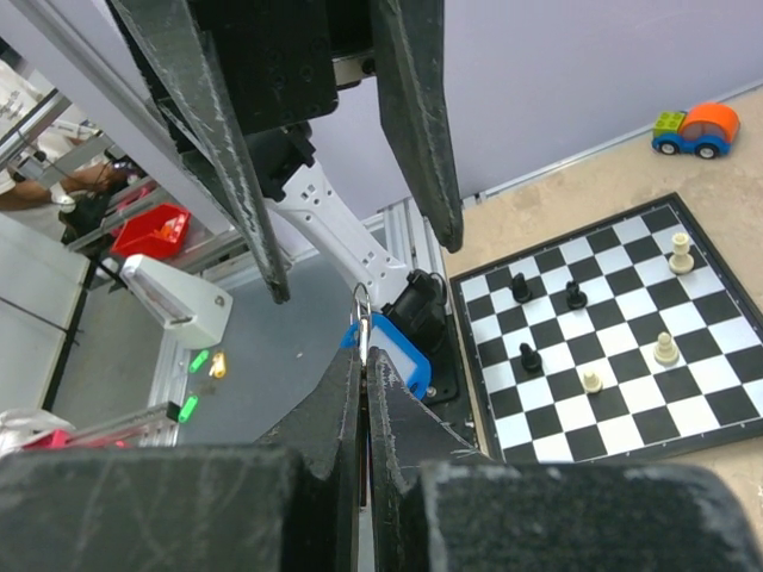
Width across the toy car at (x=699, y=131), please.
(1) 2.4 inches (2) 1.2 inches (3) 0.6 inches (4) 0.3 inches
1
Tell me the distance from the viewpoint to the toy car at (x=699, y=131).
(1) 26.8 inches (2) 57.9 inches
1
